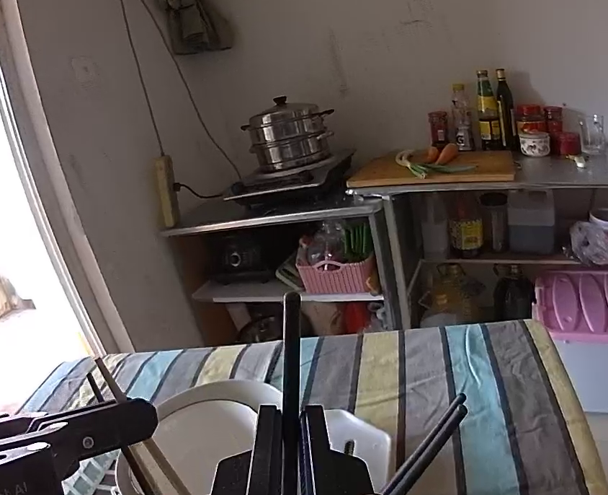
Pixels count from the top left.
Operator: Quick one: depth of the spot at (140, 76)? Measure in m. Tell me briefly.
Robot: About 1.34 meters from the camera.
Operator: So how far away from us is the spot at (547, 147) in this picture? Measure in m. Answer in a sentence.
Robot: That's 1.16 meters.
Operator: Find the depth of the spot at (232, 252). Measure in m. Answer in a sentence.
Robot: The spot at (232, 252) sits about 1.50 meters away.
